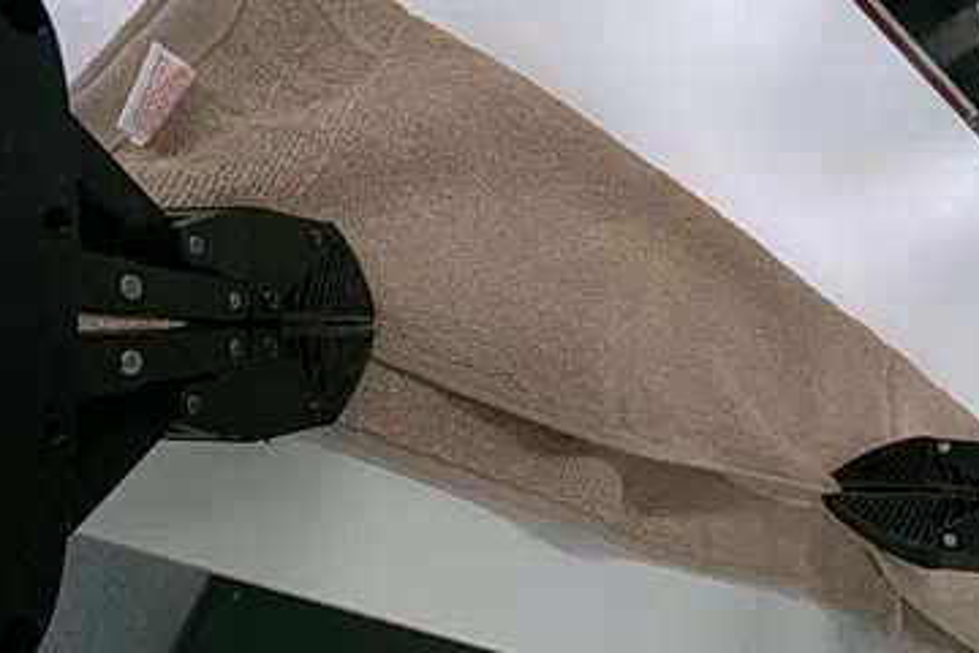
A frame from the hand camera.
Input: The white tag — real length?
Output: 1.2 inches.
